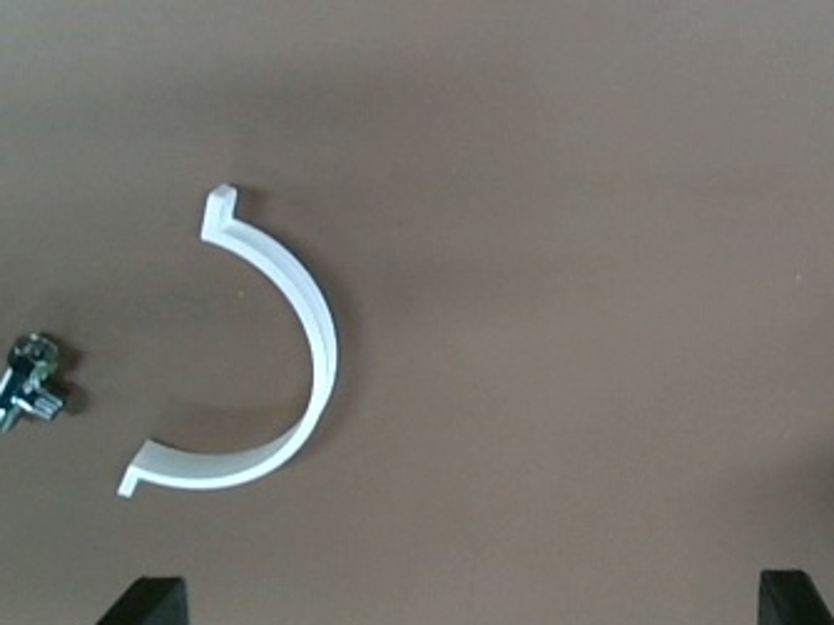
How far does the hand need to go straight ahead to be even with the white curved strip (millimeters)?
Answer:
379
Please report the left/right offset of the white curved strip from the gripper. In millimeters, please. Positive means right.
Answer:
-206
